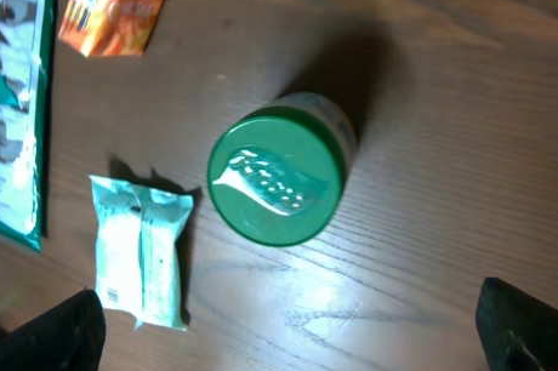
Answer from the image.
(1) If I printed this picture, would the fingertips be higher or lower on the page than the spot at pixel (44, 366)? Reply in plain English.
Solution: The fingertips are higher in the picture.
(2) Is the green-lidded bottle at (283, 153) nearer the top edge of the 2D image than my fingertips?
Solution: Yes.
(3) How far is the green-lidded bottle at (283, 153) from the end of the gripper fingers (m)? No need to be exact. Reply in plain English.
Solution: Measured at the fingertips, my distance to the green-lidded bottle at (283, 153) is 0.09 m.
